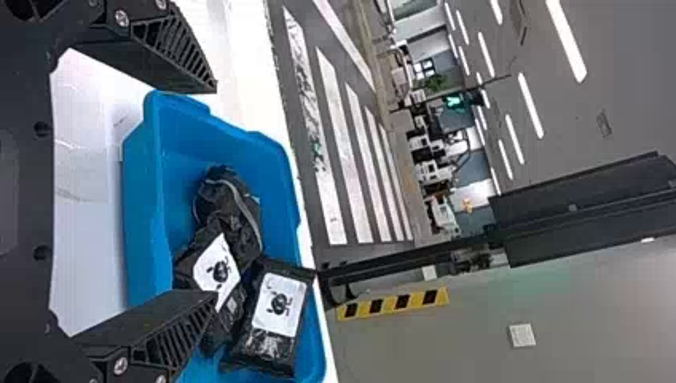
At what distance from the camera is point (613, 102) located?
3.484 m

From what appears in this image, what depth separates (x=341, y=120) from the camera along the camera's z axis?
4026 mm

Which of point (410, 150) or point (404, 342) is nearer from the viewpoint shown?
point (404, 342)

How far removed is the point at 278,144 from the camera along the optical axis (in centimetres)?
49.8

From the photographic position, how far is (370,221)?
4.081 m

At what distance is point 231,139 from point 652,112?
3814mm

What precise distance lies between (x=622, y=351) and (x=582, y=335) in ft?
0.627

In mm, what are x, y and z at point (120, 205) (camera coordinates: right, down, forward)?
(-211, 14, 325)

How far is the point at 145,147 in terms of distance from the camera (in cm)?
29.2

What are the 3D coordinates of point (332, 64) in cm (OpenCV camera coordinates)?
(-13.7, -157.6, 435.1)

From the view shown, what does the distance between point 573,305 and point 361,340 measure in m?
1.340

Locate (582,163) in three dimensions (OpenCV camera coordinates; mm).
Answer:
(3178, -350, 4561)

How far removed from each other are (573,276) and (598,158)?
2.829 metres

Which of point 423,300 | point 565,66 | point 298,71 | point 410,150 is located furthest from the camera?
point 410,150

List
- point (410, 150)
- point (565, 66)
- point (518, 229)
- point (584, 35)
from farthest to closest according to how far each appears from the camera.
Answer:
point (410, 150) → point (565, 66) → point (584, 35) → point (518, 229)

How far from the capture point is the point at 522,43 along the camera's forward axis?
541.4 cm

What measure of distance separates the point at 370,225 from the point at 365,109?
2288 mm

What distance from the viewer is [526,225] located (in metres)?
1.482

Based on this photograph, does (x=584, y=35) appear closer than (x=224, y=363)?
No

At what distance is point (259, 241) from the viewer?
1.395ft

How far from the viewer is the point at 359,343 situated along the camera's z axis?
241.5cm

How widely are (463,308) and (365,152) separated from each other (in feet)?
9.346

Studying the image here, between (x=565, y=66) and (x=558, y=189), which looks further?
(x=565, y=66)
